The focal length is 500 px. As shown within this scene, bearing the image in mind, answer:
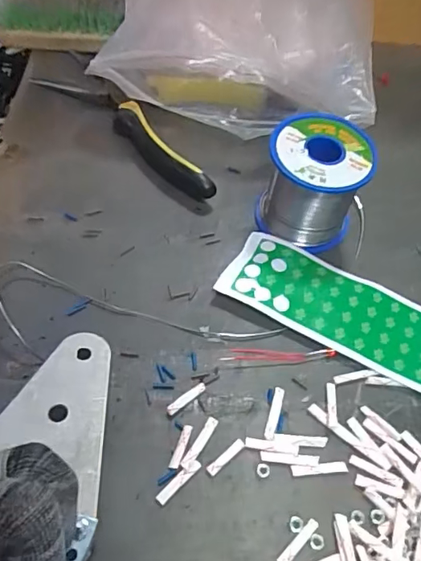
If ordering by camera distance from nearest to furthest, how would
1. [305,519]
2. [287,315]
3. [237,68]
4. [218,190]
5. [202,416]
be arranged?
[305,519]
[202,416]
[287,315]
[237,68]
[218,190]

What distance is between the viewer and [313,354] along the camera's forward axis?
29.5cm

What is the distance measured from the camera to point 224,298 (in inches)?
12.21

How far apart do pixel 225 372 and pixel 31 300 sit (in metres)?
0.13

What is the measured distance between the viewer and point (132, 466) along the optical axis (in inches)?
9.89

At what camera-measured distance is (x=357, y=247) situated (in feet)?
1.12

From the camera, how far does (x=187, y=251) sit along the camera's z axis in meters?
0.34

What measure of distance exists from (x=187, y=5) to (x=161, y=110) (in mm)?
75

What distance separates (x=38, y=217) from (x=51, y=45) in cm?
19.4

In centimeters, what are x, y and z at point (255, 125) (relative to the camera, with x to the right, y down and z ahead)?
(3.5, -11.9, 38.7)

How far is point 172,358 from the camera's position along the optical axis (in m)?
0.29

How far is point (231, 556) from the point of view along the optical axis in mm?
233

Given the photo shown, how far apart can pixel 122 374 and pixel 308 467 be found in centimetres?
11.4

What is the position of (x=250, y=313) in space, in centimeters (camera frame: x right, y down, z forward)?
(2.5, 2.1, 30.6)

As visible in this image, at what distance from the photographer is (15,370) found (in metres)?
0.28

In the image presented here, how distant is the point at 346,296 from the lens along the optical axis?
31.4cm

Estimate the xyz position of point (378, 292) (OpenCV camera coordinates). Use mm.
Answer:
(109, 8, 322)

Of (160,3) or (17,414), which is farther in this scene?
(160,3)

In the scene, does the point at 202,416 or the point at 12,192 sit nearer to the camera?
the point at 202,416

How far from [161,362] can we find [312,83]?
244 millimetres

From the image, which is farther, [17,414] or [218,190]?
[218,190]

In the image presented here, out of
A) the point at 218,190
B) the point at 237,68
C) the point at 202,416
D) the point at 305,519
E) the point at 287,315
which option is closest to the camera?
the point at 305,519

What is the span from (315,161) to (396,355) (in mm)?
127
